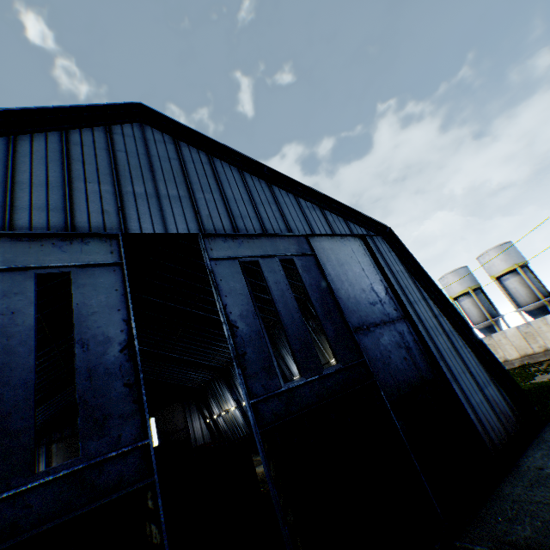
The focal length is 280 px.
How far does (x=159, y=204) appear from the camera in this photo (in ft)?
30.5

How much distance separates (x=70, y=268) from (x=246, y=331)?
4.79 m

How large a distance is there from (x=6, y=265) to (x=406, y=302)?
1388cm

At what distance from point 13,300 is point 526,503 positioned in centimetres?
1424

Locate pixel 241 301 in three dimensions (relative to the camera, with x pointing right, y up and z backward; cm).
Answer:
(-103, -82, -859)

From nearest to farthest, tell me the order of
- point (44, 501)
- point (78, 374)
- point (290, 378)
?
point (44, 501) → point (78, 374) → point (290, 378)

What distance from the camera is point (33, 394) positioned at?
5.38 m

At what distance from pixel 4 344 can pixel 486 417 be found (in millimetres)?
15699

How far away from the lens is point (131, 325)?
22.4 ft

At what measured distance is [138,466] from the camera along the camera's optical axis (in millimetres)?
5516

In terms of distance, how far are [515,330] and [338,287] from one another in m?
28.4

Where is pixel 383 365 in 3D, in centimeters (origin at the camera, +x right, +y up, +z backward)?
(397, -331, -1005)

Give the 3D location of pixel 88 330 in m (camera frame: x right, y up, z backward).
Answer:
(-4.31, -1.28, -6.34)

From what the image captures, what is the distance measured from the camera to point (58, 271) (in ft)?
21.9

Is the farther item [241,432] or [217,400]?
[217,400]

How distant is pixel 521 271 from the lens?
32094 mm

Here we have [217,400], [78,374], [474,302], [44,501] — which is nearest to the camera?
[44,501]

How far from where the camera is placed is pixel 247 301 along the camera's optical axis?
869cm

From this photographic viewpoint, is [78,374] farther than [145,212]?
No

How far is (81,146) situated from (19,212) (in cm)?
329

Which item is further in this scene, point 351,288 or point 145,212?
point 351,288

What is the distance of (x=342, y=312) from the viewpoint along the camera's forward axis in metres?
10.3

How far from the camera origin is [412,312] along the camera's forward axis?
12555 mm
